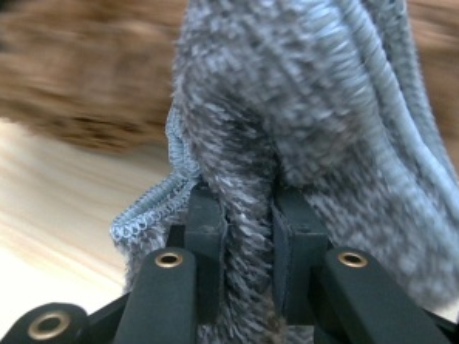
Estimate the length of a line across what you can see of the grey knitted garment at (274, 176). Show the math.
Real span ≈ 9.6 cm
Endpoints: (111, 234), (433, 121)
Apparent span = √((433 - 111)² + (234 - 121)²) = 341 px
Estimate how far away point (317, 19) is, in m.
0.07
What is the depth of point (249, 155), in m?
0.08
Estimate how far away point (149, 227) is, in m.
0.10
